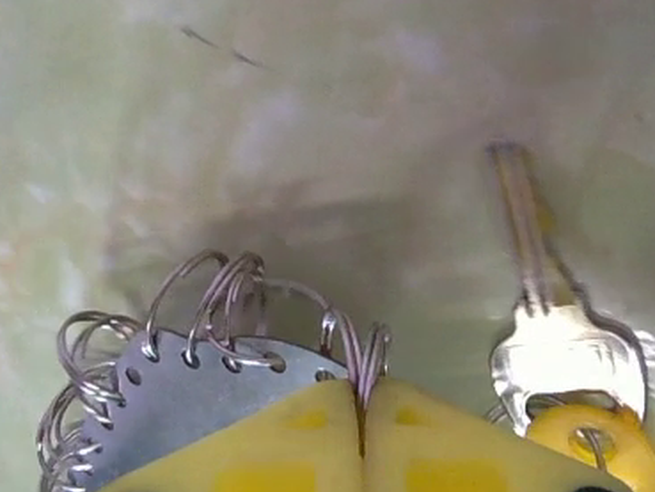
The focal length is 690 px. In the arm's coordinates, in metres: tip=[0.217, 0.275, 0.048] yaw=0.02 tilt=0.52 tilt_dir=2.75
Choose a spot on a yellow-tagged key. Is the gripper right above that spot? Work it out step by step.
Yellow-tagged key: pixel (565, 350)
Going straight down, the gripper lands at: (454, 305)
Offset right in the picture ≈ 0.019 m
Offset up in the picture ≈ -0.004 m
Picture right, in the arm's axes = (cos(yaw), sin(yaw)) = (cos(0.02), sin(0.02)) = (1.000, 0.020)
Picture up, in the arm's axes = (-sin(yaw), cos(yaw)) = (-0.020, 1.000)
Move = offset right × picture right + offset up × picture up = 0.019 × (1.000, 0.020) + (-0.004) × (-0.020, 1.000) = (0.019, -0.004) m
Target = tip + move = (0.217, 0.275) + (0.019, -0.004) = (0.236, 0.271) m
Length of the move = √(0.019² + (-0.004)²) = 0.019 m
Lined up (within 0.02 m)? 0.019 < 0.02, so yes
